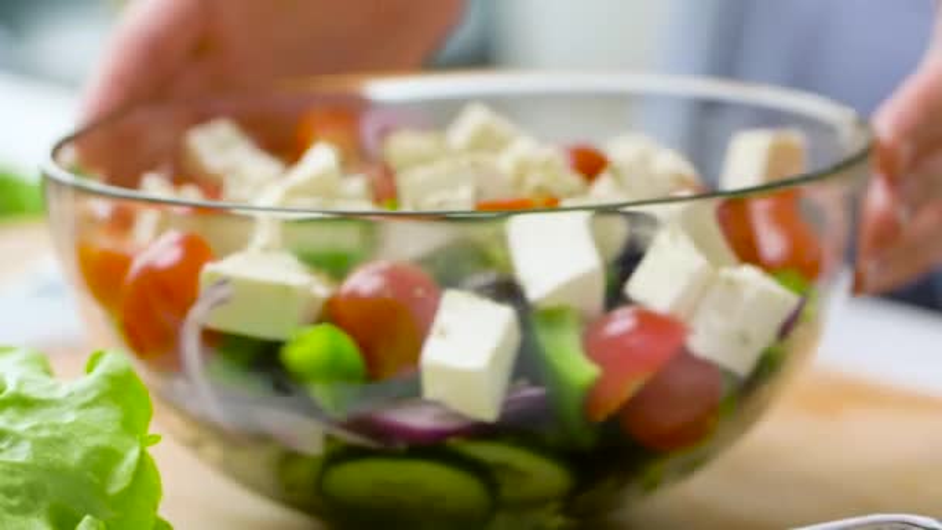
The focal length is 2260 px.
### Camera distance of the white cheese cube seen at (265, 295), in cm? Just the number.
47.8

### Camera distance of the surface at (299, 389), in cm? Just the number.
49.0

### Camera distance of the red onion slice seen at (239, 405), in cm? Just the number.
50.2

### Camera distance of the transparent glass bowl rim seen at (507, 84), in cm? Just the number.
68.5

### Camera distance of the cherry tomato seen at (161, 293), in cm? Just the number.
49.4

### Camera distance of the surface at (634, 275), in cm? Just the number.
48.6

